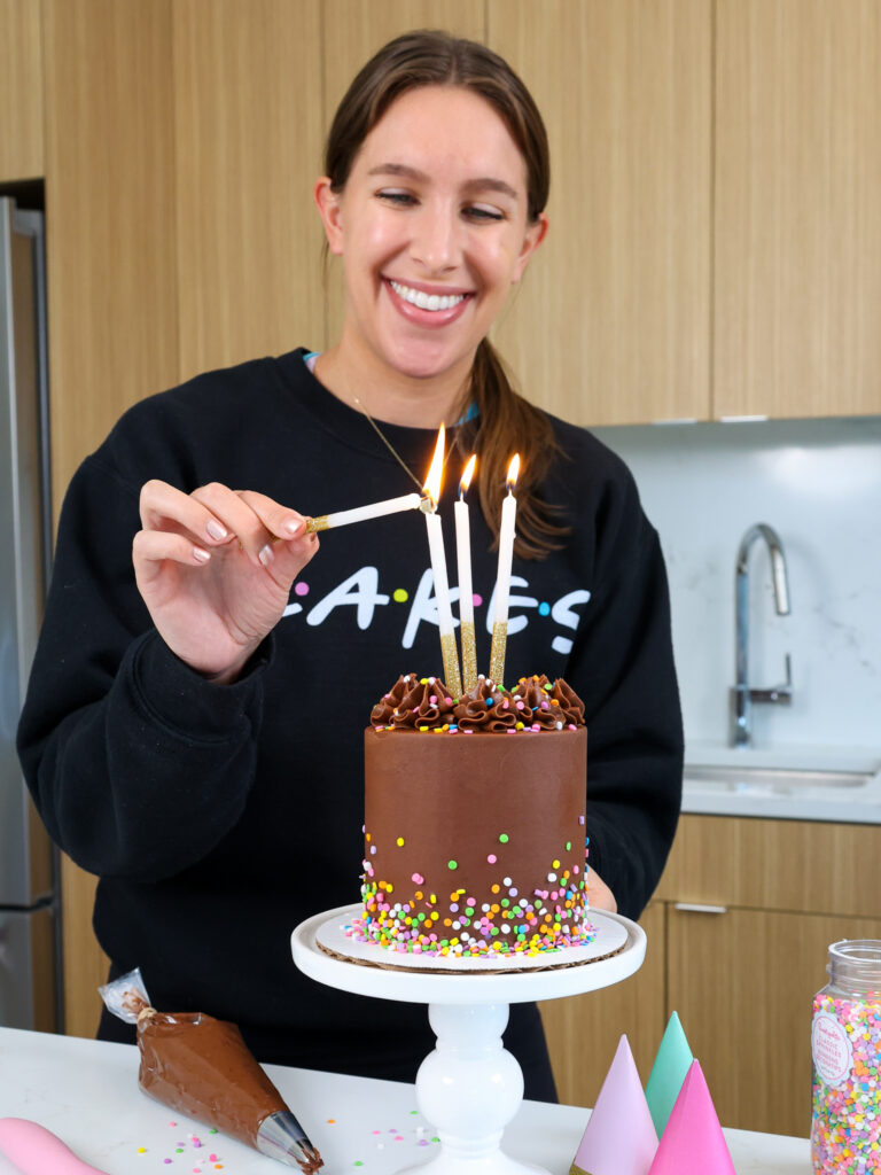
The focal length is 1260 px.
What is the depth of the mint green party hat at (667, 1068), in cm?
82.5
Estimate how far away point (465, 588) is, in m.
0.755
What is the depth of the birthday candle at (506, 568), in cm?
76.1
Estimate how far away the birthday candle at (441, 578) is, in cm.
75.2
